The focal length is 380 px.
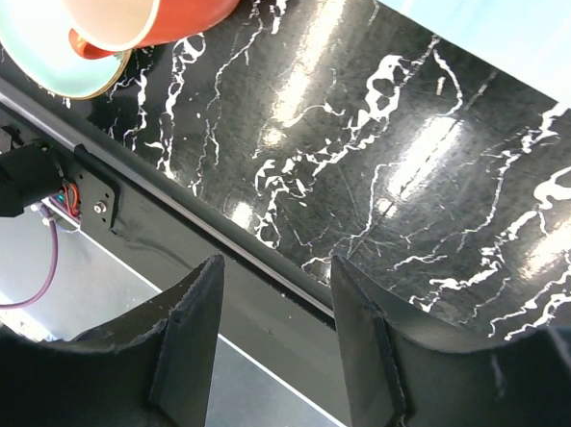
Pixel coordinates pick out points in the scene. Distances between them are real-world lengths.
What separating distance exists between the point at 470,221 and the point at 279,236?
163mm

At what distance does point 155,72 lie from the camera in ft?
1.087

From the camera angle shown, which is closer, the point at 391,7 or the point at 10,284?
the point at 391,7

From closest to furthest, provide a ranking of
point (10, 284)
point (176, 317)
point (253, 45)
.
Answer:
point (176, 317) < point (253, 45) < point (10, 284)

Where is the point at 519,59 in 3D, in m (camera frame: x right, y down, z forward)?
(0.135, -0.089, 0.217)

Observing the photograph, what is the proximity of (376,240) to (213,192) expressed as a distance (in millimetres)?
160

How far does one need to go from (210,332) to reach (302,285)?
26.1 centimetres

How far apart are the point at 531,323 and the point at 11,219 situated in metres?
0.674

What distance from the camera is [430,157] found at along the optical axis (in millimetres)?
264

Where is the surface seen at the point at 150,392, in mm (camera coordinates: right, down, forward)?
(-24, 33, 67)

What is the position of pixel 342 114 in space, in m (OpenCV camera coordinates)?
(0.042, -0.072, 0.278)

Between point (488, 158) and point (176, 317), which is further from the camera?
point (488, 158)

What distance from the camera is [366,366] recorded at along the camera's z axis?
9.2 cm

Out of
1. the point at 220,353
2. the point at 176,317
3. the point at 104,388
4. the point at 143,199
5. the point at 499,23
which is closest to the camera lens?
the point at 104,388

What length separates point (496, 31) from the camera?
215mm

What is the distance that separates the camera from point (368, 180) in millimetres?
293

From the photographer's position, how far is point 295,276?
37.4 cm

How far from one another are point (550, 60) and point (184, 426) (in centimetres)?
25.2

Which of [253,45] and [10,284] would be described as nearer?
[253,45]

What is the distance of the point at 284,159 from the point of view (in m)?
0.316

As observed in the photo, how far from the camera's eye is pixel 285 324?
405 mm

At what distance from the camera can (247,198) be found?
13.86 inches

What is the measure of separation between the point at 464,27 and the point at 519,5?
28 mm
